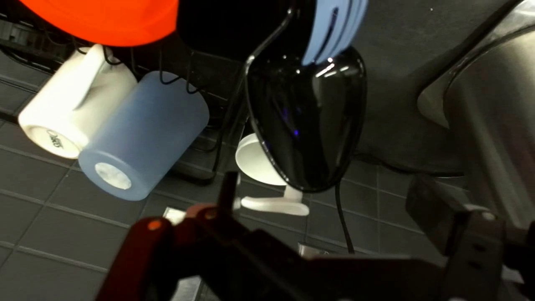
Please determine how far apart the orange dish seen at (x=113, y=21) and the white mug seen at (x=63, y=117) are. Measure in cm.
Roughly 10.3 centimeters.
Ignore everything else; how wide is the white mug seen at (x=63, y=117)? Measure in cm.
Roughly 6.8 centimeters.
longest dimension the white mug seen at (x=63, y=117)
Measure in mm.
Roughly 116 millimeters.
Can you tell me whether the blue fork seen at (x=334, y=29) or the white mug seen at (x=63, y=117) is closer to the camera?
The blue fork.
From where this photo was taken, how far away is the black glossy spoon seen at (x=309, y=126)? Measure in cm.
Roughly 12.9 centimeters.
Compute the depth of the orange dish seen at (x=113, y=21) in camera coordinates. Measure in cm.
Roughly 24.6 centimeters.
